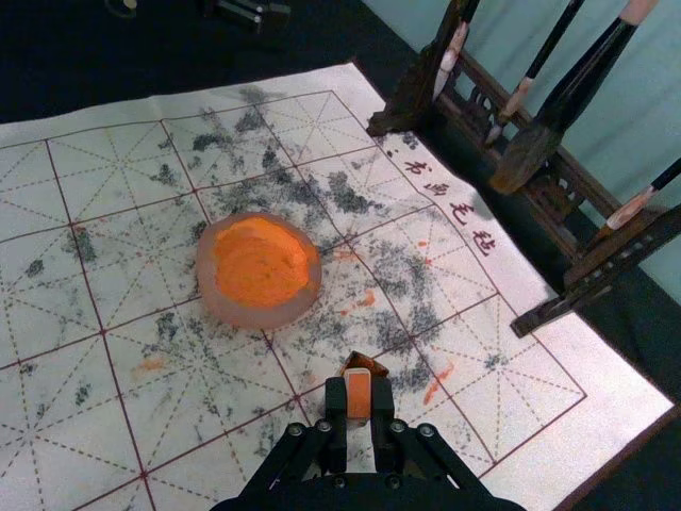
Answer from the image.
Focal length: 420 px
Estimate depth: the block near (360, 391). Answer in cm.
15.2 cm.
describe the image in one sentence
A robot gripper holds a small orange-topped item over an ink-stained, grid-marked calligraphy mat with a round dish of orange paint on it, next to a dark rack of hanging brushes.
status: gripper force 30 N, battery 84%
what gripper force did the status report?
The status reported a gripper force of 30 N.
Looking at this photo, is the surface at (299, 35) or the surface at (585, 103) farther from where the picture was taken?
The surface at (299, 35).
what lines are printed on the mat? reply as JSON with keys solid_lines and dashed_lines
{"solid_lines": "dark red square grid", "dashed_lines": "crossing guide lines inside each square"}
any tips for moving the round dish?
Keep it level and grip it by the outer rim so the orange paint doesn't spill or smear.
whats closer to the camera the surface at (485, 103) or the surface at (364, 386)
The surface at (364, 386).
